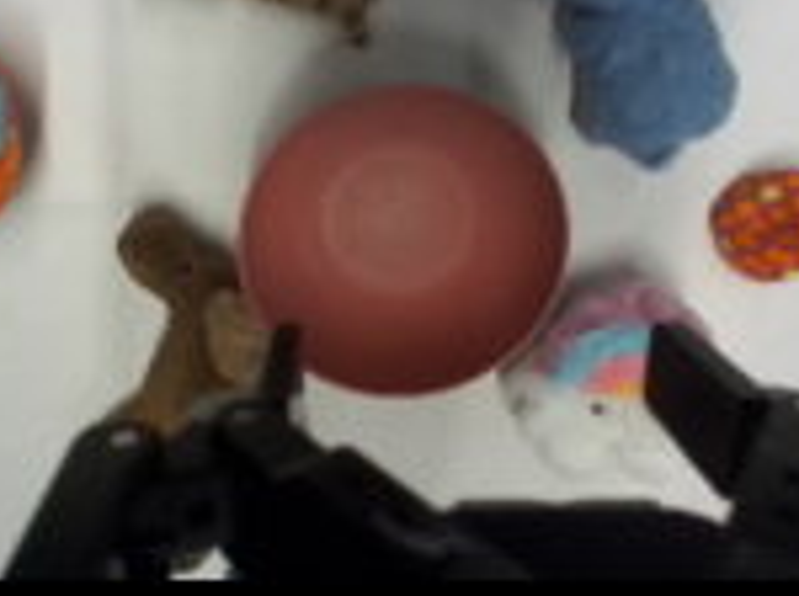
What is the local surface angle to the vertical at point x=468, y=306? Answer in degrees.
about 35 deg
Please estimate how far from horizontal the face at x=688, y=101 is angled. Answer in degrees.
about 4 deg
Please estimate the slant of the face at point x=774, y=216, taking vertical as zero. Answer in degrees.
about 39 deg
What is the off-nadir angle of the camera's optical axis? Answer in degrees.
about 23 deg
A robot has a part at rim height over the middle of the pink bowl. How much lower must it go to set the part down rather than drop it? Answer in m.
about 0.05 m
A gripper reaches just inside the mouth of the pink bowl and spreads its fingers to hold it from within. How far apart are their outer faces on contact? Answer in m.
about 0.16 m
